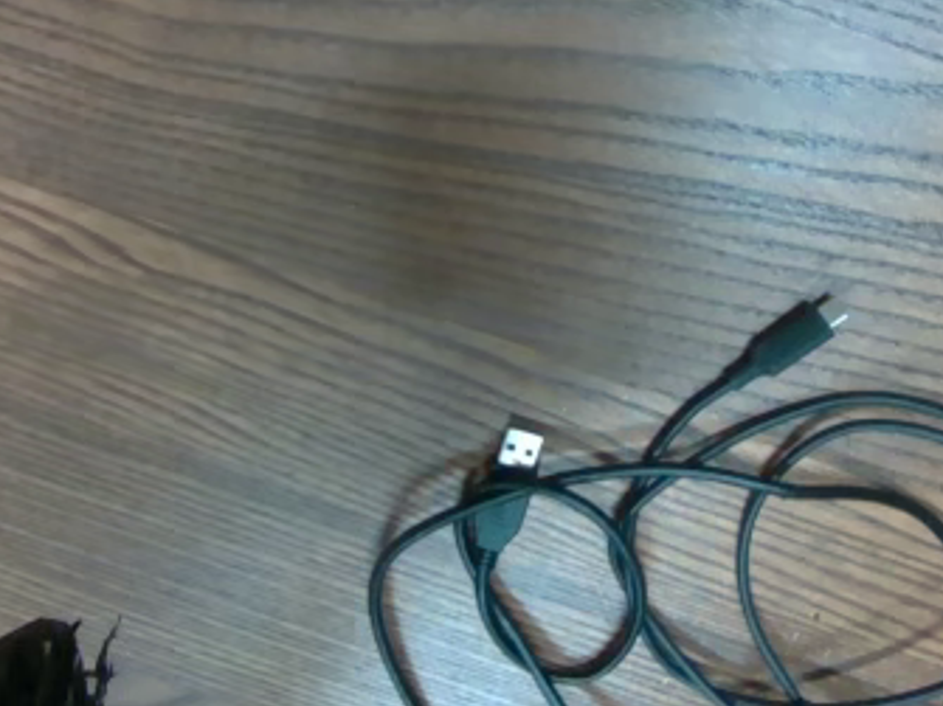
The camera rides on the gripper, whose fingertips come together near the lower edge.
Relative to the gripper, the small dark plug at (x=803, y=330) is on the right.
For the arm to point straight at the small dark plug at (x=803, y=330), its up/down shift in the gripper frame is 0.043 m down.
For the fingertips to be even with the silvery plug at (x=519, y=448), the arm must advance 0.180 m.
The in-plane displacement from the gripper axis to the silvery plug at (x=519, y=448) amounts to 0.006 m left and 0.085 m down.
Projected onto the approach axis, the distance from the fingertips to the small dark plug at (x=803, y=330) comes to 0.180 m.
